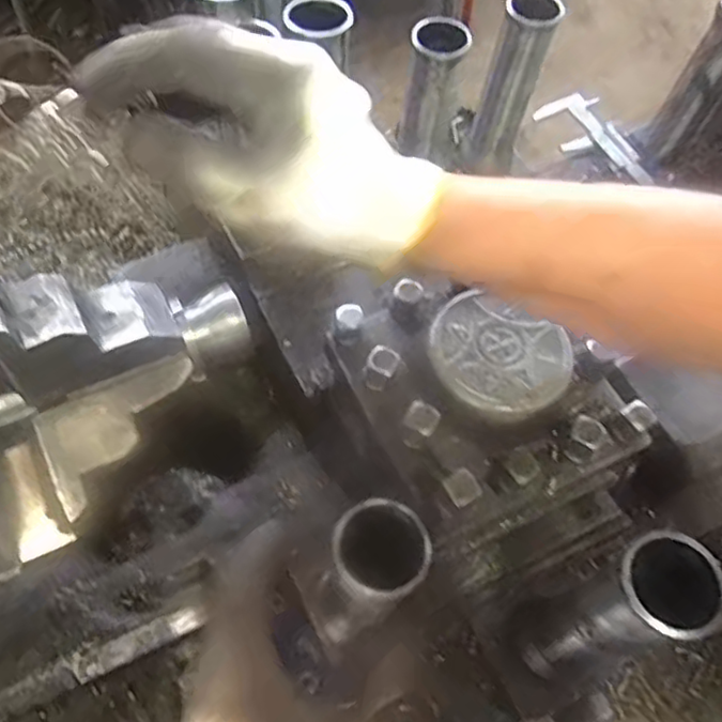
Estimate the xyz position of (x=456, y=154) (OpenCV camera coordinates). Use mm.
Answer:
(103, -226, 758)

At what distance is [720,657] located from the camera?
1383mm

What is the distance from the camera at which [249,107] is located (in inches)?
10.42

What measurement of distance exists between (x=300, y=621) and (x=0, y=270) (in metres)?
0.940

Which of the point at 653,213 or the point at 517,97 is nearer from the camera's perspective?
the point at 653,213

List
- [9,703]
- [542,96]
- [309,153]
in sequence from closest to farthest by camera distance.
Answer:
[309,153], [9,703], [542,96]

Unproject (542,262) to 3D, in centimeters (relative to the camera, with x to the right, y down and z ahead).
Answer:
(8.2, -4.5, 31.9)

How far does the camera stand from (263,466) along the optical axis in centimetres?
66.9

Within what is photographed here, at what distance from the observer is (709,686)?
135.2cm

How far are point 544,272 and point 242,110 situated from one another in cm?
15.3

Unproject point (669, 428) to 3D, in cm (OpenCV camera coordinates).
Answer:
(22.3, 4.8, 52.4)

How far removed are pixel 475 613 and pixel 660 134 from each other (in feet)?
1.945

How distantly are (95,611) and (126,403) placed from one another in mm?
195

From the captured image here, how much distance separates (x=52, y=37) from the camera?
1.973 m

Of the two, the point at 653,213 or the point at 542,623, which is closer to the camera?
the point at 653,213

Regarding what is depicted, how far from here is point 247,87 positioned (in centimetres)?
26.1

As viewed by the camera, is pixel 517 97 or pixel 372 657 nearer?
pixel 372 657

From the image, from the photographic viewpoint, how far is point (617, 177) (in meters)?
0.808

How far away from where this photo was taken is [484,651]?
1.686ft

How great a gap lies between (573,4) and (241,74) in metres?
2.436

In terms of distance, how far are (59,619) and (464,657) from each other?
0.308 meters

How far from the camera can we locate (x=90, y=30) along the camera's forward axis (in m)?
1.982

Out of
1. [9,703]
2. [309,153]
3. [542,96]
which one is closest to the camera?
[309,153]
